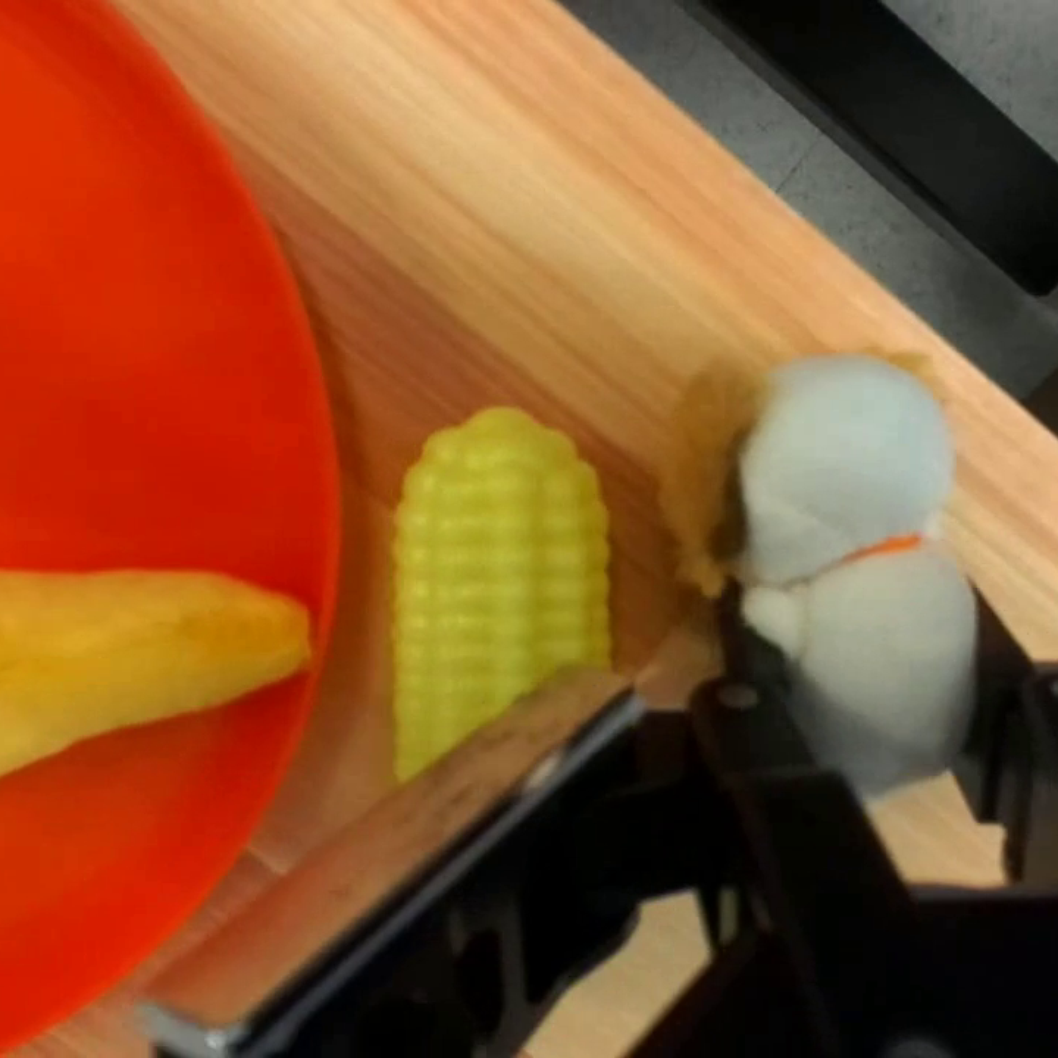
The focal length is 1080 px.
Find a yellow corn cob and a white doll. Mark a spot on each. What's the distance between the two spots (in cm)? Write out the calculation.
Yellow corn cob: at (501, 519), depth ≈ 16.0 cm
White doll: at (808, 482), depth ≈ 14.9 cm
Gap in the image plane ≈ 4.5 cm
Depth gap = 16.0 - 14.9 = 1.1 cm
Straight-line distance = sqrt(gap in the image plane^2 + depth gap^2) = sqrt(4.5^2 + 1.1^2) = 4.6 cm
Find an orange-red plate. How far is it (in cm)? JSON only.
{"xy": [31, 401], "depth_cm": 18.0}
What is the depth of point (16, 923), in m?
0.176
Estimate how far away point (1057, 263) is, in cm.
75.3
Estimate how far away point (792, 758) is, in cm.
11.2
